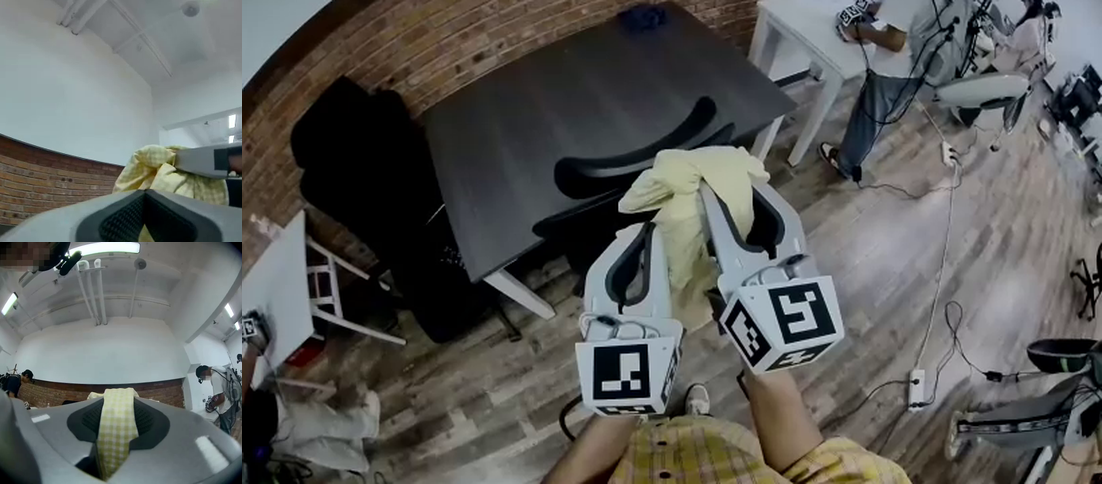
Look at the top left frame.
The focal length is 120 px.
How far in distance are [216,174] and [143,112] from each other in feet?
6.52

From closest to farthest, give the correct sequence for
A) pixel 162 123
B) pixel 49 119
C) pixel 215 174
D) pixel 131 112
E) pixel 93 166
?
pixel 215 174
pixel 49 119
pixel 93 166
pixel 131 112
pixel 162 123

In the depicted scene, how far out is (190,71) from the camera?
187.6cm

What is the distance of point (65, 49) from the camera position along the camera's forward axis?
4.125 ft

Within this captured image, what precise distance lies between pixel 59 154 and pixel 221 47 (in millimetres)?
2853

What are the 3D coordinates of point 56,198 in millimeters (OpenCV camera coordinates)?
(-624, 690, 941)

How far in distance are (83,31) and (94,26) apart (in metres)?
0.20

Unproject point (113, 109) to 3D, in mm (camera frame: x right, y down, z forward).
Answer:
(-94, -145, 1578)

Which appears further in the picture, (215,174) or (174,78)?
(174,78)

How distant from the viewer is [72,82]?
125.0cm

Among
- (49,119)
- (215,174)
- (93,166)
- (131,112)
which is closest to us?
(215,174)

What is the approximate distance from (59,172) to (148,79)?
2196mm

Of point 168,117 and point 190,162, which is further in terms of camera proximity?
point 168,117

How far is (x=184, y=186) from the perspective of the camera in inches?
4.23

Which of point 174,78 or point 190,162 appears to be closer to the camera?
point 190,162

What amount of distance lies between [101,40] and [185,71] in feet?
5.07

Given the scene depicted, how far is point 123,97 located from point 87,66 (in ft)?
2.14

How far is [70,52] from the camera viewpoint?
50.97 inches

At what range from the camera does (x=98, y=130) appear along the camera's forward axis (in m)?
1.34

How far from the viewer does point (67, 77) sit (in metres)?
1.22

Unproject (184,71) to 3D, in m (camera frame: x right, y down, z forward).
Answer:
(1.151, -0.960, 1.979)

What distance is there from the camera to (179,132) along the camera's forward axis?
3173 mm

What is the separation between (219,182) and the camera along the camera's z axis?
8.8cm
